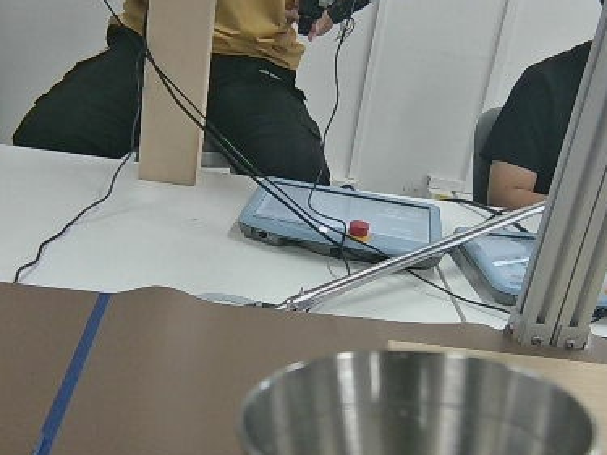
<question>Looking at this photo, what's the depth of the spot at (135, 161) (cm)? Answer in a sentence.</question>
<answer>The spot at (135, 161) appears at a camera distance of 133.1 cm.</answer>
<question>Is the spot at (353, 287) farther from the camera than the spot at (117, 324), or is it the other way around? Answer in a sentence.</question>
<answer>Of the spot at (353, 287) and the spot at (117, 324), the camera is farther from the spot at (353, 287).</answer>
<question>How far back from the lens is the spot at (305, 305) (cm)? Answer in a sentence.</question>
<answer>Along the camera's viewing axis, the spot at (305, 305) is 88.3 cm out.</answer>
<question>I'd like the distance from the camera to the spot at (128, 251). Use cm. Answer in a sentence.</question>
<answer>The camera sees the spot at (128, 251) at a depth of 98.6 cm.</answer>
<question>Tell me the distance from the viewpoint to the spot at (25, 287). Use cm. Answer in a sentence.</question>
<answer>Along the camera's viewing axis, the spot at (25, 287) is 64.8 cm out.</answer>
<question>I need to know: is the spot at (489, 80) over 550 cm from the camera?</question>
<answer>No.</answer>
